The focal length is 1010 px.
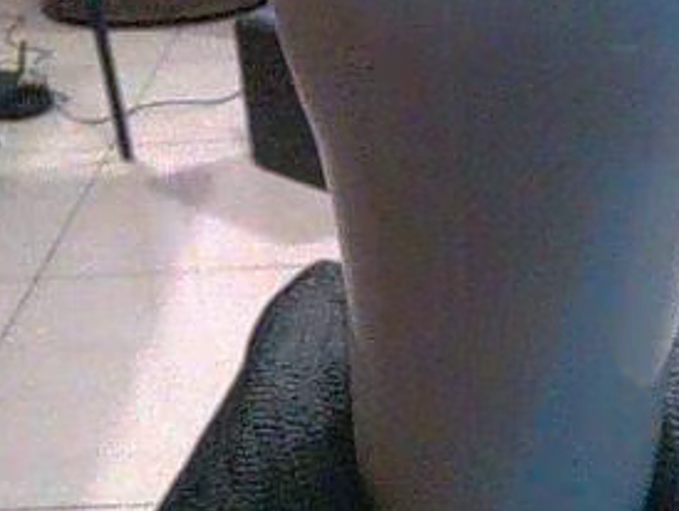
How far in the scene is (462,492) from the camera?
2.29 inches

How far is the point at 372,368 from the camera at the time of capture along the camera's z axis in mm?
59

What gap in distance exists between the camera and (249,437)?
0.06m

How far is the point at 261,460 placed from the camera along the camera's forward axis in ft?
0.20

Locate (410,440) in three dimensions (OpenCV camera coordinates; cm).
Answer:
(0.4, 1.1, 5.9)

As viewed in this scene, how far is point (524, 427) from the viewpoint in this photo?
55mm

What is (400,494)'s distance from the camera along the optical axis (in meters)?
0.06

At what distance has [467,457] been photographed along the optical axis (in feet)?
0.19

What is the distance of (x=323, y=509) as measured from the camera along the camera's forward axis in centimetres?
6.0

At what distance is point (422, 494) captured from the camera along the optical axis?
2.36 inches
